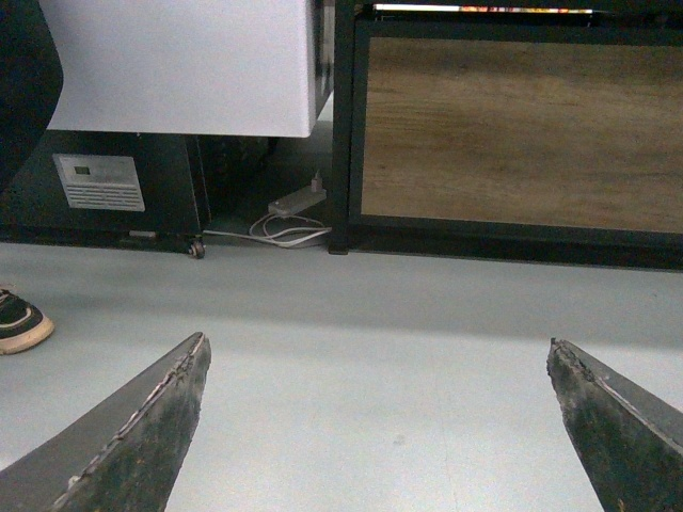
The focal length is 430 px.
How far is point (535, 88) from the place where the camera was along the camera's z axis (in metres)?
0.897

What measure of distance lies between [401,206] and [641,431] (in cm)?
101.6

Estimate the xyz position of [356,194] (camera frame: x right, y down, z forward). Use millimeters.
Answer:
(40, -160, 1047)

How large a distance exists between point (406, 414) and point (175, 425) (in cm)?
70.7

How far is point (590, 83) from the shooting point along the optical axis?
884mm

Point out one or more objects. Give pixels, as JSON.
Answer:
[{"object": "grey floor", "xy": [352, 300]}]

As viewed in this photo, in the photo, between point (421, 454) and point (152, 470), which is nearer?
point (152, 470)

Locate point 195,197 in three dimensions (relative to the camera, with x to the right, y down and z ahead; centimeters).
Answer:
(-36.6, -15.7, 107.2)

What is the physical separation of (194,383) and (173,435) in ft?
0.037

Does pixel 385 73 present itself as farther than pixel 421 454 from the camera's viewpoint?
Yes

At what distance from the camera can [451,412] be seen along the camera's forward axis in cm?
73.5

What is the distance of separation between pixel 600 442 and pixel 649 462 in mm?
11

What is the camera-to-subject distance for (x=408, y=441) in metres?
0.692

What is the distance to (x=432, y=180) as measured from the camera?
1027 mm

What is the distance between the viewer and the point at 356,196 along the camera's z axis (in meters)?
1.051

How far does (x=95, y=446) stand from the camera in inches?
2.49

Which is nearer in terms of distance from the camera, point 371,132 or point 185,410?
point 185,410

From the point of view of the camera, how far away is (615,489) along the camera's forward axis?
79mm
